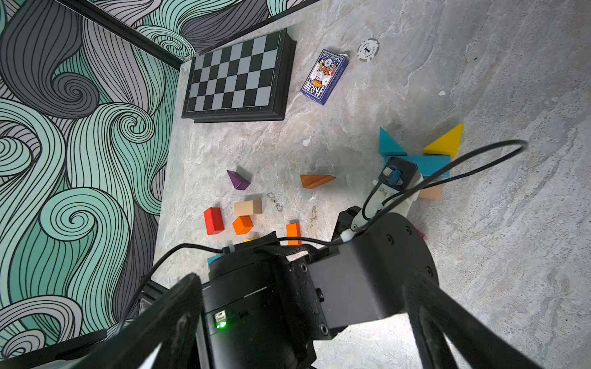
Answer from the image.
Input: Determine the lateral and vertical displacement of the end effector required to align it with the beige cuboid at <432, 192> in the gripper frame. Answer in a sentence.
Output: Aligning the claw with the beige cuboid at <432, 192> in the end effector's frame takes 19.5 cm right and 6.5 cm down.
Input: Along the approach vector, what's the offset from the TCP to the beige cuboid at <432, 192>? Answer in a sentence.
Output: Counting only the direction the gripper points, the beige cuboid at <432, 192> is ahead of the jaw tips by 21.2 cm.
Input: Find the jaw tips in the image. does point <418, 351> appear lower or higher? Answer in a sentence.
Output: In the image, point <418, 351> appears lower than the jaw tips.
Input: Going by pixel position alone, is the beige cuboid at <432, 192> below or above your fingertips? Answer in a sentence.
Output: In the picture, the beige cuboid at <432, 192> is above the fingertips.
